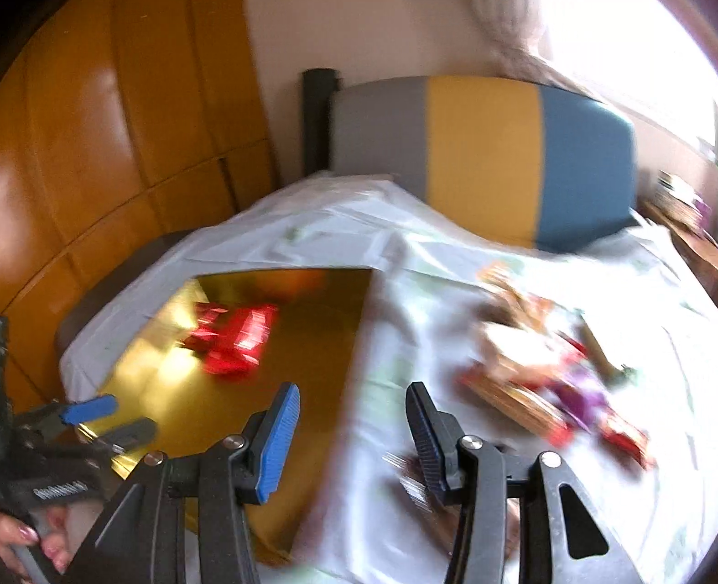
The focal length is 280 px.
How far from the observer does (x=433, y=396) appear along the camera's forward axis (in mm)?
221

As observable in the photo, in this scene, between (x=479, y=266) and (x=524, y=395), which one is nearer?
(x=524, y=395)

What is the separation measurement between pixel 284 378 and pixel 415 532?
183 millimetres

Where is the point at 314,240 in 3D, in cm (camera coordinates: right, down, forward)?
(-7.7, -8.9, 47.8)

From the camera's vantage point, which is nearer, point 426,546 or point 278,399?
point 278,399

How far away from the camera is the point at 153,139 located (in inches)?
28.33

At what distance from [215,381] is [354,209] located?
1.356 ft

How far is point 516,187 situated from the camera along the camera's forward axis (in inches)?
29.08

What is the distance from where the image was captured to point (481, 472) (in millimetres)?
58

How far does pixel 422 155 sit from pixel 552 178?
0.43 m

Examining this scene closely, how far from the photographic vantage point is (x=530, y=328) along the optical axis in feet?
0.83

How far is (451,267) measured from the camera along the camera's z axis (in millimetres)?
369

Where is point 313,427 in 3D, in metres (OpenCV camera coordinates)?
(-0.038, 0.112, 0.211)

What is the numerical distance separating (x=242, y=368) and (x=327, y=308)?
0.394ft

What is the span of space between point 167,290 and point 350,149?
31.04 inches

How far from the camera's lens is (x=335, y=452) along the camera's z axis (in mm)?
189

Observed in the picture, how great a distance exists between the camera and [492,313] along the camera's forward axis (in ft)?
0.94

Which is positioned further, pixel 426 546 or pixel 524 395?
pixel 524 395

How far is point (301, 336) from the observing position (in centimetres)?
29.9

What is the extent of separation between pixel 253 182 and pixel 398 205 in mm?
911

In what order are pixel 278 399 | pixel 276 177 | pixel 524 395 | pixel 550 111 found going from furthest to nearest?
pixel 276 177 → pixel 550 111 → pixel 524 395 → pixel 278 399

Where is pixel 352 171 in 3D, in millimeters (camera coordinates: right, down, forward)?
(-22, -445, 967)

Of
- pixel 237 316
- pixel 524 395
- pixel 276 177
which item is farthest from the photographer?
pixel 276 177
